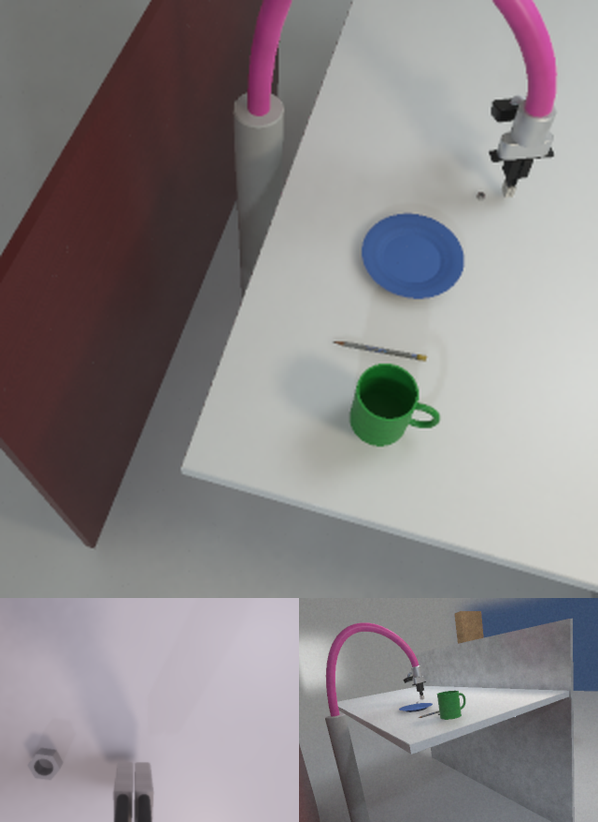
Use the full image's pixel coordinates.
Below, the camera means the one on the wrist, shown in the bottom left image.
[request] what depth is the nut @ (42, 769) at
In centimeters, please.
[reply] 12.6 cm
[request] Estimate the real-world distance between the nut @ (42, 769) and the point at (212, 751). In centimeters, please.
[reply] 8.4 cm
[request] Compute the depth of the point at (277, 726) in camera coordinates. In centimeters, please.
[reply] 13.0 cm
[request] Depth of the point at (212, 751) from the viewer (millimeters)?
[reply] 132 mm
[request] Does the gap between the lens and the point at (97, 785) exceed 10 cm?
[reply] yes
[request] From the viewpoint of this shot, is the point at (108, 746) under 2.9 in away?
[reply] no
